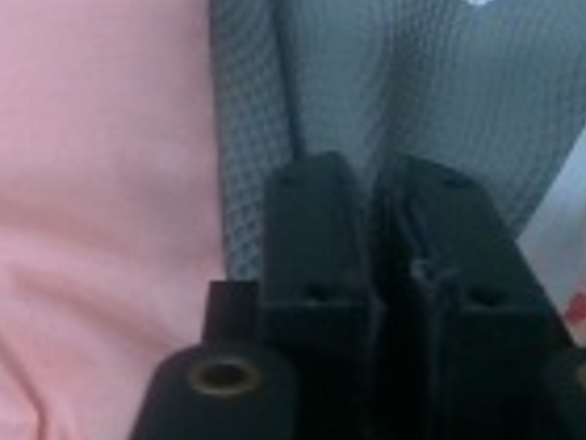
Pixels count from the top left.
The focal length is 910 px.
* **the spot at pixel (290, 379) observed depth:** 7.2 centimeters
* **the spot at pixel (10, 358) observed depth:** 11.4 centimeters
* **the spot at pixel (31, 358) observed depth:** 11.3 centimeters
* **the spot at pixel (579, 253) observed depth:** 10.8 centimeters
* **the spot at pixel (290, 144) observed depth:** 11.3 centimeters
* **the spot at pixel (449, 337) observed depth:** 7.6 centimeters
